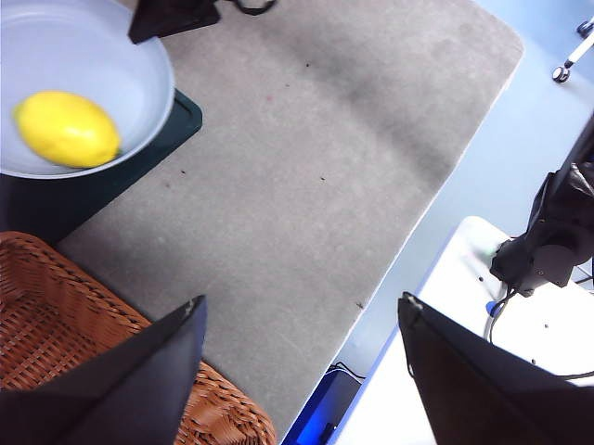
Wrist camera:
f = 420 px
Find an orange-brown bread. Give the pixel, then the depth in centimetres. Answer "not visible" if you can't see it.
not visible

Which one is closer to the lens, the spot at (410, 29) or the lemon located at (68, 128), in this image? Answer "not visible" if you can't see it.
the lemon located at (68, 128)

how far between the basket located at (65, 324) and the spot at (268, 333)
Answer "not visible" if you can't see it.
18.5 centimeters

Find a plate. Give the pixel, then the depth in centimetres. Answer "not visible" if you can't see it.
(84, 56), 41.1 centimeters

